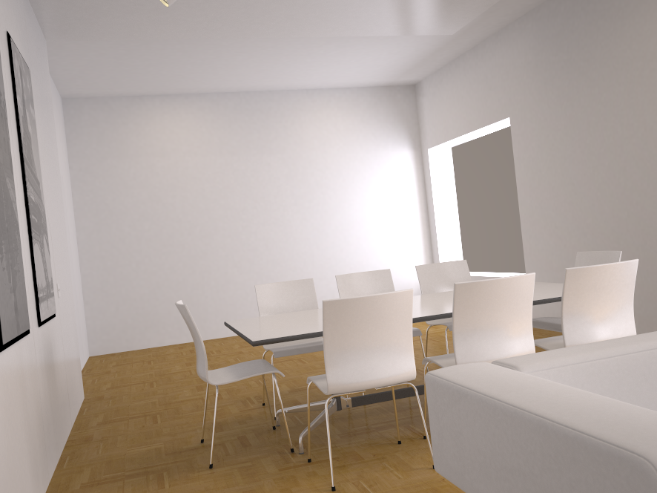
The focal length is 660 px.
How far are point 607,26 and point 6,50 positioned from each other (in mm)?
5123

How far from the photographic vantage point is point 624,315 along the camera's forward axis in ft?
12.2

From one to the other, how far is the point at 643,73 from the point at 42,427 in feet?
17.9

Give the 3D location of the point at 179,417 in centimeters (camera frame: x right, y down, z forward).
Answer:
(-112, 129, 498)

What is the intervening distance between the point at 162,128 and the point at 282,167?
1.79 meters

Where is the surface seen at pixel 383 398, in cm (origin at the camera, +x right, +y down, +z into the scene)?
(36, 99, 430)

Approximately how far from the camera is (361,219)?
10.0 meters

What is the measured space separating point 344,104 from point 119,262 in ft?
13.2

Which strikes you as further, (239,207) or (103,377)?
(239,207)

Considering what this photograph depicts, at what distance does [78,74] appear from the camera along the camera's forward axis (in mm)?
7844

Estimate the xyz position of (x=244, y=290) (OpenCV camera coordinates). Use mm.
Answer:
(-1215, 636, 9487)

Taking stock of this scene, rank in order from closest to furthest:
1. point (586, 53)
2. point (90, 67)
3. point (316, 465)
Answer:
point (316, 465)
point (586, 53)
point (90, 67)

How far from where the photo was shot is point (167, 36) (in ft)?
20.6

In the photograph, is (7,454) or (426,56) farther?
(426,56)

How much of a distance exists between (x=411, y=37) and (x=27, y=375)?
19.5ft

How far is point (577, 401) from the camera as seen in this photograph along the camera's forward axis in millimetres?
1242

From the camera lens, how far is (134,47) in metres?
7.08

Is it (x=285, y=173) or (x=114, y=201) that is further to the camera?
(x=285, y=173)

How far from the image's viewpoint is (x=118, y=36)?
6.15 m

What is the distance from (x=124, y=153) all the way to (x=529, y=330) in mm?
6983

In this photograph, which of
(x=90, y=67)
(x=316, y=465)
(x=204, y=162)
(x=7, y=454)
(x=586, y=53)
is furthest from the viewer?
(x=204, y=162)

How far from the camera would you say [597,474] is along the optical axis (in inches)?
41.1

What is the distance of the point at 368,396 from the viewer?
427 centimetres
